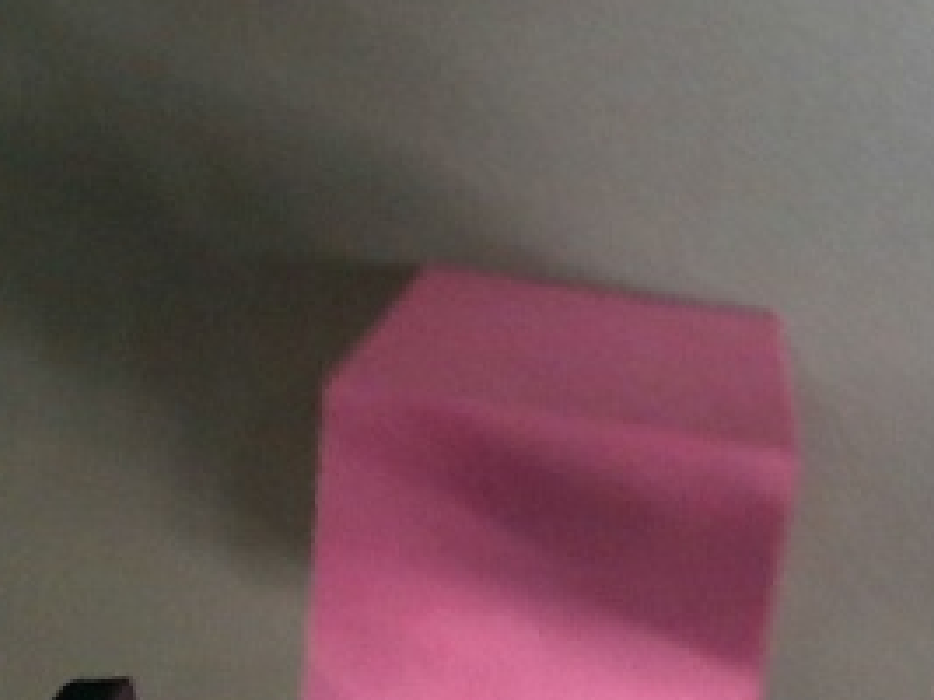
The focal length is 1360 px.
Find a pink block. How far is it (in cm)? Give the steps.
Location: (557, 463)
Endpoints: (317, 534), (772, 596)
Apparent span = √((772 - 317)² + (596 - 534)²) = 459 px
Actual span ≈ 5.6 cm
Depth = focal length × actual span / apparent span = 1360 × 5.6 / 459 = 16.6 cm
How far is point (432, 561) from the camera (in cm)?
16.6
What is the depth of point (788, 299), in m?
0.22
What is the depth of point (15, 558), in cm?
23.8
